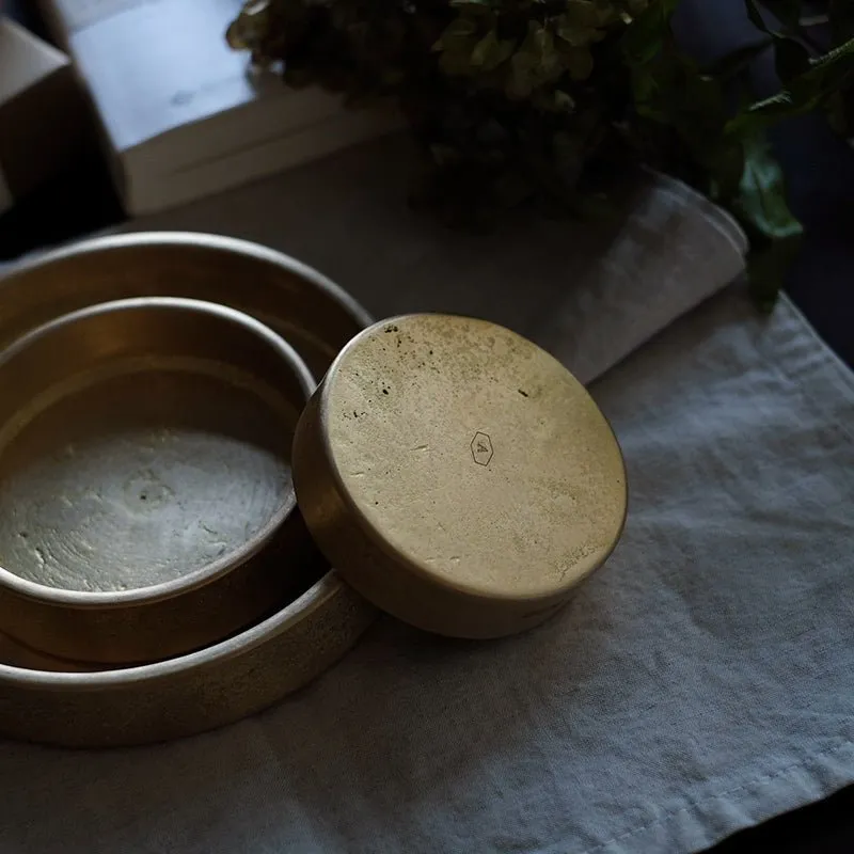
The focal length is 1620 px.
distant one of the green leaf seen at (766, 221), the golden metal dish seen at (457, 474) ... green leaf
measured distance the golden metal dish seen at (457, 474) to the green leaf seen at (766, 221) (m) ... 0.209
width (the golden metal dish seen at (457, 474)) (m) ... 0.114
